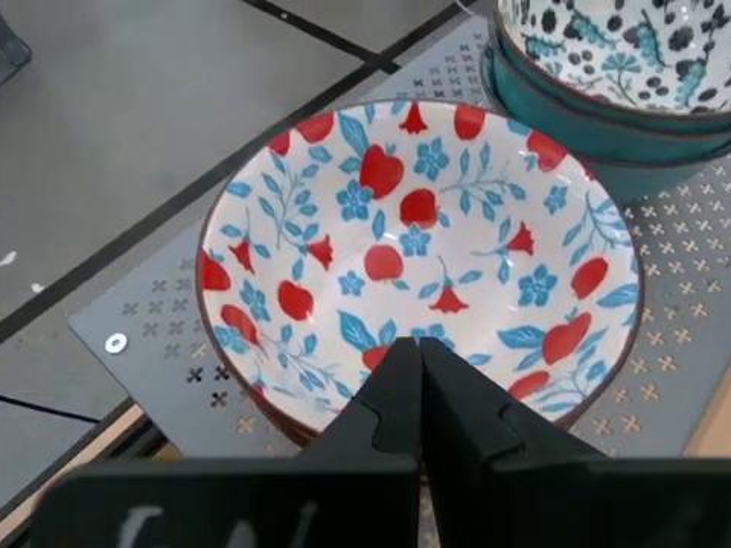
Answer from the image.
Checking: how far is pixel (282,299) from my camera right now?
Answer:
Maybe 0.158 m.
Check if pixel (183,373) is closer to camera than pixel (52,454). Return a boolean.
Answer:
True
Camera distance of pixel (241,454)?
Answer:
Somewhere near 0.185 m.
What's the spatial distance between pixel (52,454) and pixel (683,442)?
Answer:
Around 1.397 m, point to point.
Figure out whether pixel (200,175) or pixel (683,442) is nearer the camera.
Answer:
It's pixel (683,442).
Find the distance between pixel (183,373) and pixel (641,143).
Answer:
It comes to 0.199 m.
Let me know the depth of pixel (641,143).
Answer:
0.176 m or so.
